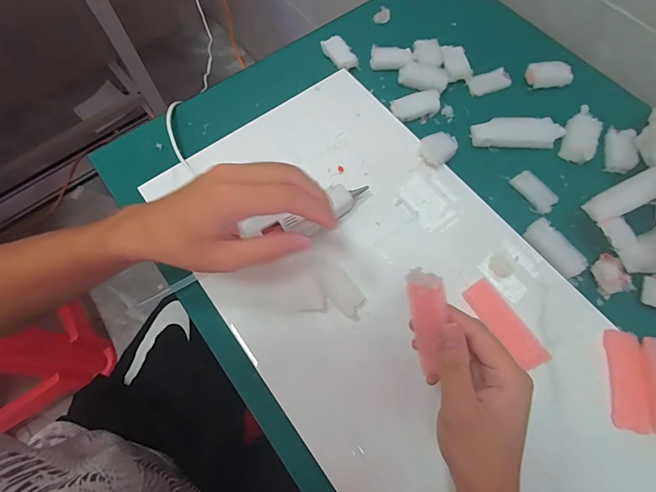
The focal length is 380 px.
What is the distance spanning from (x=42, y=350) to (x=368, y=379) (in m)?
0.944

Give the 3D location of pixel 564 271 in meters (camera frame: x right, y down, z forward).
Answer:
(0.240, 0.026, 0.386)

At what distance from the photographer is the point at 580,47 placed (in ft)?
1.734

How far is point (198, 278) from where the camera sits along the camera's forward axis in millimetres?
386

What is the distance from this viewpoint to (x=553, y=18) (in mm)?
539

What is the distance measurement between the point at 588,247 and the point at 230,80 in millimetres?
481

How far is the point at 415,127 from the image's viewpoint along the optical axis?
48.0 cm

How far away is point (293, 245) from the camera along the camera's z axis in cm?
28.1

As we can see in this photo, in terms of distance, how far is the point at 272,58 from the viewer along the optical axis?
20.58 inches

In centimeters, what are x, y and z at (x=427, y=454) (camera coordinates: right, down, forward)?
(8.7, 18.0, 33.0)

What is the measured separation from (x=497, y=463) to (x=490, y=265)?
196 mm

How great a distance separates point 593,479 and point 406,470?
162mm

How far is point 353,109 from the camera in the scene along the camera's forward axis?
18.55 inches

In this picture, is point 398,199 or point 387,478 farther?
point 398,199

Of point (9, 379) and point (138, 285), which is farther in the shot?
point (138, 285)

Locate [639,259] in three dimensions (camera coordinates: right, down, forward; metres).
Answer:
(0.294, 0.013, 0.359)

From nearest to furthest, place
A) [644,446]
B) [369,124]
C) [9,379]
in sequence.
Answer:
[644,446]
[369,124]
[9,379]

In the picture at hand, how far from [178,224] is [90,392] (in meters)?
0.359

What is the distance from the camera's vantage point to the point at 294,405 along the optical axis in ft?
1.159

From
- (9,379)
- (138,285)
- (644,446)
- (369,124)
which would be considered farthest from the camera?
(138,285)

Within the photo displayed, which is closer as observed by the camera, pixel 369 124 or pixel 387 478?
pixel 387 478

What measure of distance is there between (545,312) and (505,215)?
114mm

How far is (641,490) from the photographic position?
1.046 feet
